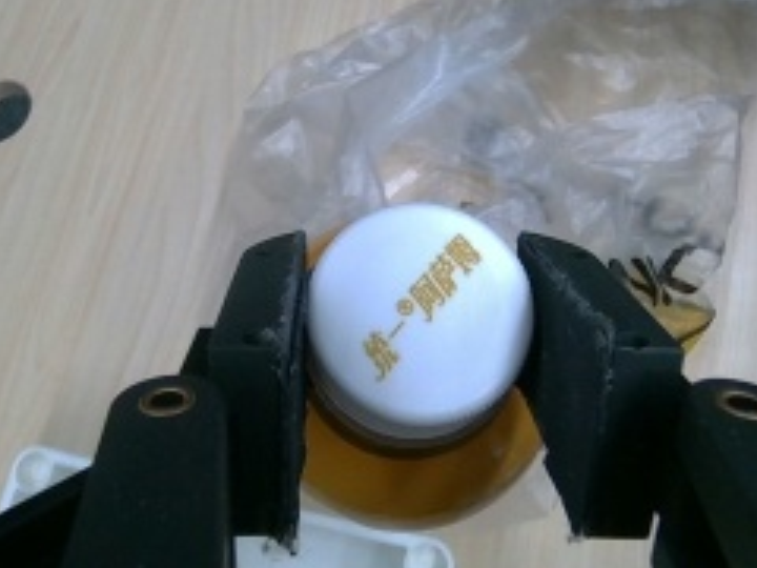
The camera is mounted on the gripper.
Operator: Would a person carrying the white cap at (421, 317) over to the plastic bag at (537, 102) have to move it toward the right or the left side of the photo?
Robot: right
Operator: Is the white cap at (421, 317) wider than 5cm across? Answer yes or no.
Robot: no
Operator: in the photo, does the white cap at (421, 317) have to go down or up to get to the plastic bag at (537, 102)?
Robot: up
Operator: Along the camera's depth axis, is the white cap at (421, 317) farther or closer than the plastic bag at (537, 102)?
Robot: closer
